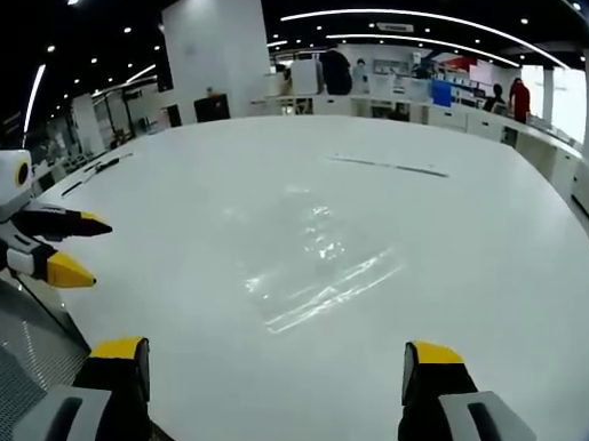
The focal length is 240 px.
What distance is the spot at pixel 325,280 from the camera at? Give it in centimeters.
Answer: 25.1
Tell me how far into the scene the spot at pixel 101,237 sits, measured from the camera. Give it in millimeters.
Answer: 358
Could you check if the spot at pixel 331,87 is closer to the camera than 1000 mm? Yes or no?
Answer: No
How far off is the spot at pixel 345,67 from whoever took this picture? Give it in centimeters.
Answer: 217.8
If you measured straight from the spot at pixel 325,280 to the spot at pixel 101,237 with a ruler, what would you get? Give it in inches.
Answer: 16.7
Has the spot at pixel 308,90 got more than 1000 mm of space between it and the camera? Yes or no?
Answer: Yes
